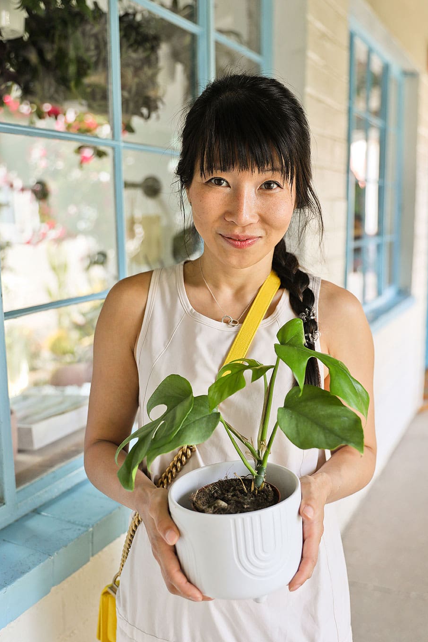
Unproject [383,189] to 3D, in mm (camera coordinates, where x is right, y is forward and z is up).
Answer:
(1172, 4300, 908)

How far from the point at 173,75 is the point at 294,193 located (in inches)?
49.1

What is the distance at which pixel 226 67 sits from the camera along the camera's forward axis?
84.2 inches

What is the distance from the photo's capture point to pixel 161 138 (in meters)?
2.13

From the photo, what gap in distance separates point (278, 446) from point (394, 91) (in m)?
3.97

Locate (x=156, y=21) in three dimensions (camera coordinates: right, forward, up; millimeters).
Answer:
(-179, 1962, 933)

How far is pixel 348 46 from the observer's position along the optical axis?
109 inches

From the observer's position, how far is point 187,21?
6.55ft

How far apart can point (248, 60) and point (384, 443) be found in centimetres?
240

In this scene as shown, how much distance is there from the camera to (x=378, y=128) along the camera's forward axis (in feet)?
13.4

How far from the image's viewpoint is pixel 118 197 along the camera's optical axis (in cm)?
173

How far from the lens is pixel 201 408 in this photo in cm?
74

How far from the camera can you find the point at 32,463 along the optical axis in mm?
1599

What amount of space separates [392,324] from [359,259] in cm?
45

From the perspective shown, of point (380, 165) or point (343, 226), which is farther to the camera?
point (380, 165)

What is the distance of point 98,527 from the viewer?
138 centimetres

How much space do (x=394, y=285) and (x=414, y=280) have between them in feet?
0.60

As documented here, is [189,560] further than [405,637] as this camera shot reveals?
No

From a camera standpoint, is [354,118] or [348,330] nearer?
[348,330]

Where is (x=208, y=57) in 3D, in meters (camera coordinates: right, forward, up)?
(-0.02, 2.07, 0.87)

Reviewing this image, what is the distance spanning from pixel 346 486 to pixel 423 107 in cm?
427

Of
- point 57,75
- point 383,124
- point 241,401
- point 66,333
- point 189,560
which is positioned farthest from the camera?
point 383,124

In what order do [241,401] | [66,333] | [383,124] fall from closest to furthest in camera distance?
[241,401], [66,333], [383,124]
